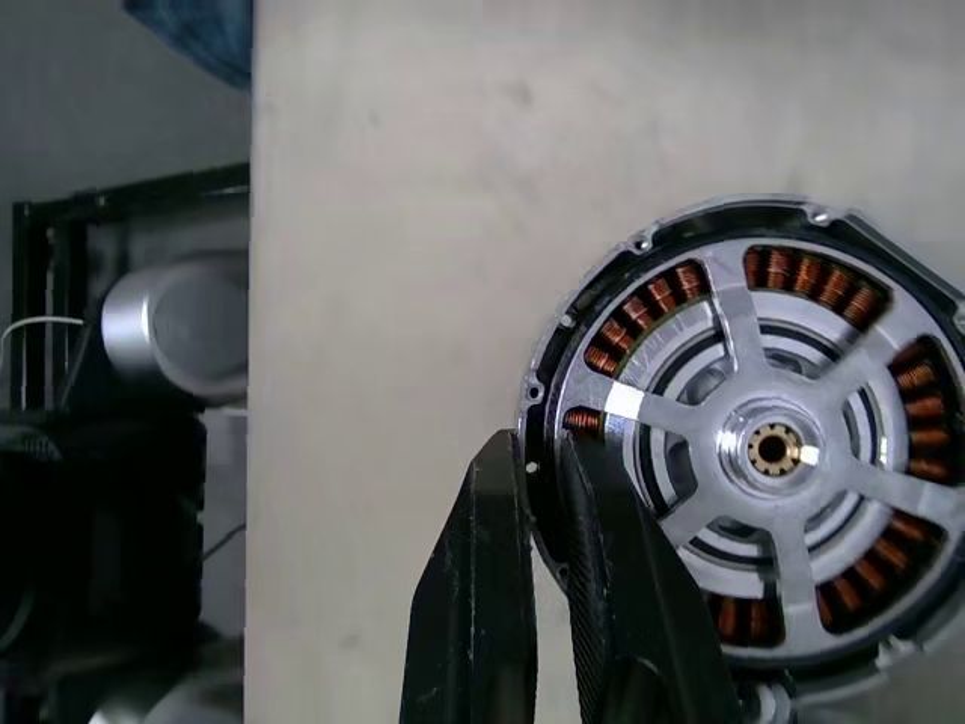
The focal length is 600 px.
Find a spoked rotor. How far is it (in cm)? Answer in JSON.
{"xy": [769, 448], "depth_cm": 9.1}
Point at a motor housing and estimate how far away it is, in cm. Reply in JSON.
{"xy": [778, 272], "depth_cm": 9.6}
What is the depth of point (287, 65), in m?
0.188
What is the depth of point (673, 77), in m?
0.157
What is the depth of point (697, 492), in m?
0.093
